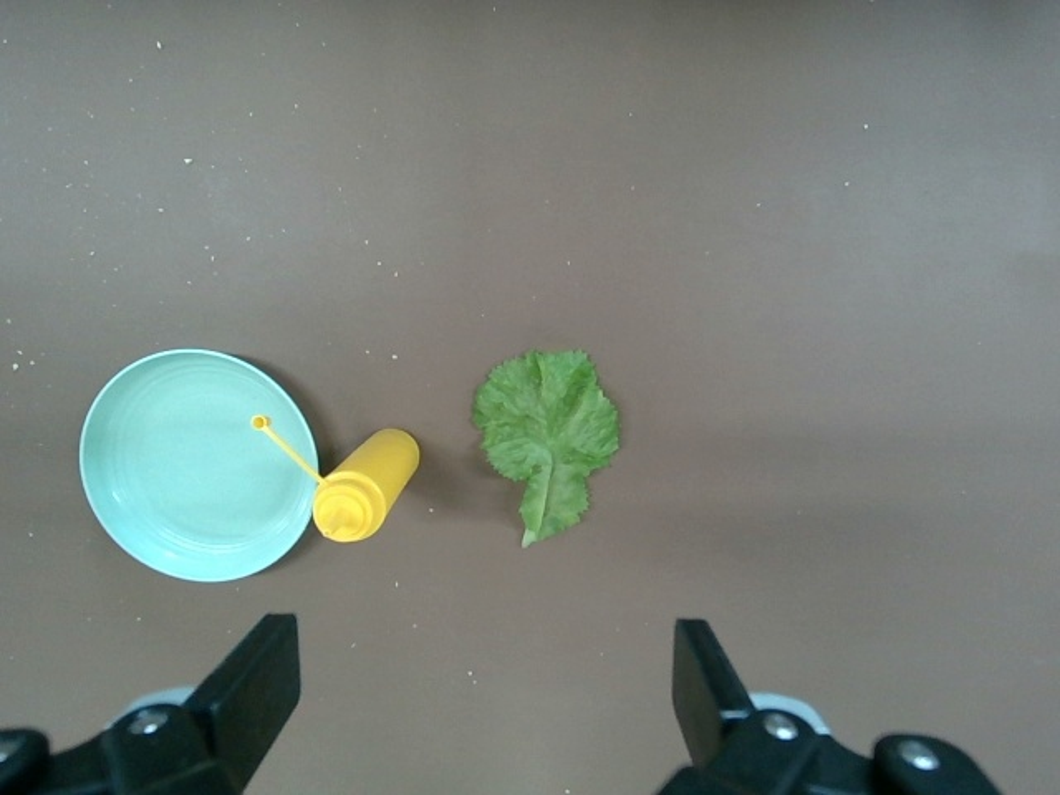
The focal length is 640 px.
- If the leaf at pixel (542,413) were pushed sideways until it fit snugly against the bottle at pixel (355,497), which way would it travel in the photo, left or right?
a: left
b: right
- a
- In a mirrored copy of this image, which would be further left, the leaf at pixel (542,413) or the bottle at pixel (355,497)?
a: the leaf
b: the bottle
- a
